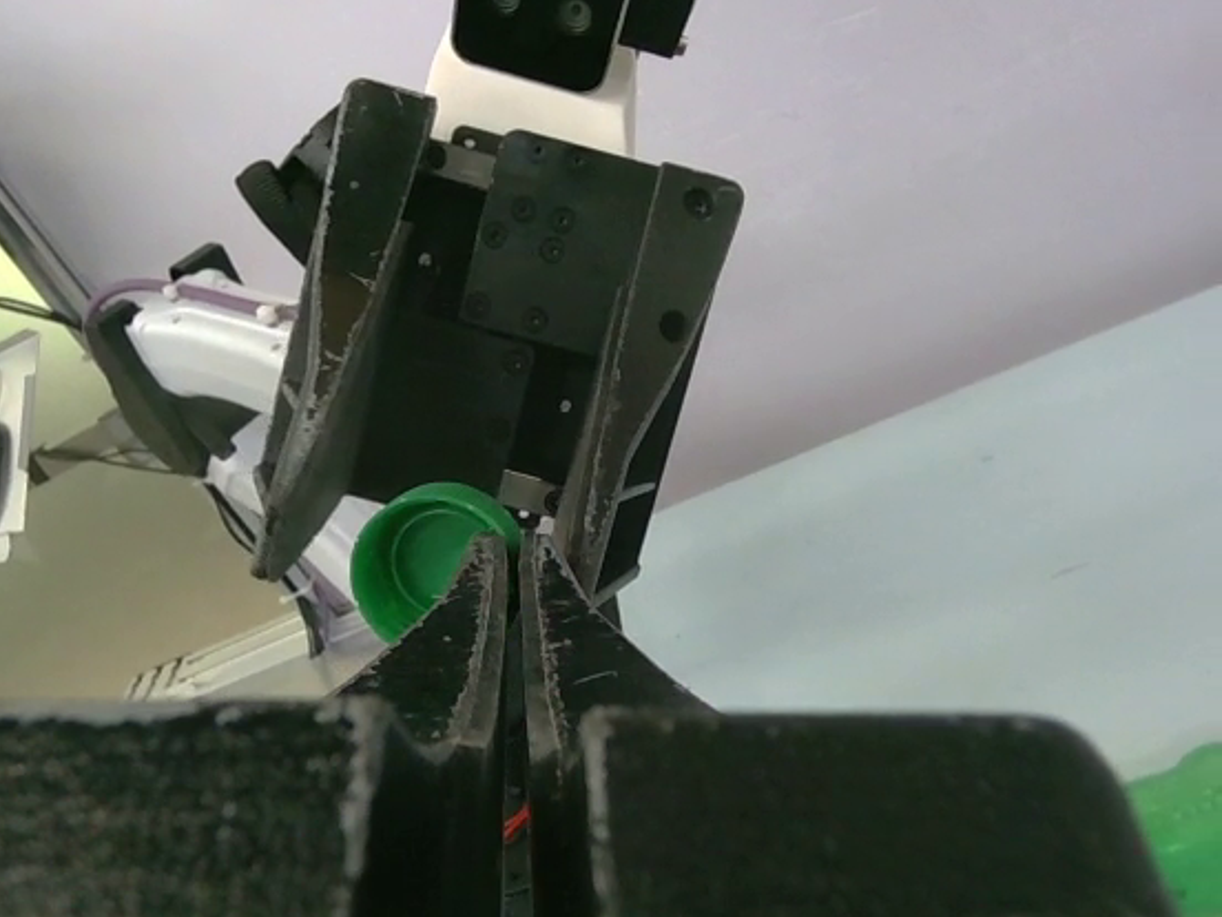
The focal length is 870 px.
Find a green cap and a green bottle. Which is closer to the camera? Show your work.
Green cap: at (408, 552), depth ~ 15.5 cm
Green bottle: at (1181, 800), depth ~ 39.3 cm
Depths: 15.5 < 39.3
Closer: green cap
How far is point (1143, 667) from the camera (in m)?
0.50
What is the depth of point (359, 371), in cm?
18.3
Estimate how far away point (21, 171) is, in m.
0.72
